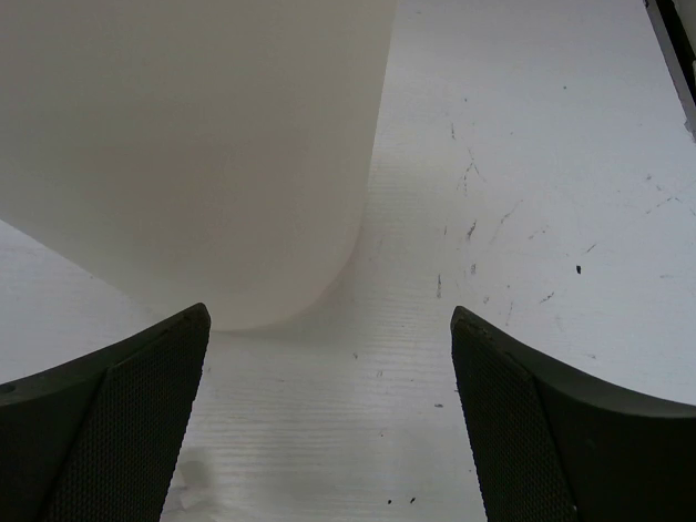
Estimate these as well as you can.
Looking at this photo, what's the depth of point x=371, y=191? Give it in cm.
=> Around 28.7 cm.
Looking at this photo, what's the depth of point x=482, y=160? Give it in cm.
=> Around 29.7 cm.
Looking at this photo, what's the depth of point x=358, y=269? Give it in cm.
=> Around 26.4 cm.
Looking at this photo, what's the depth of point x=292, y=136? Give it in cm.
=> Around 12.1 cm.
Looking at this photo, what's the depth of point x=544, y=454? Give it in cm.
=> Around 7.7 cm.
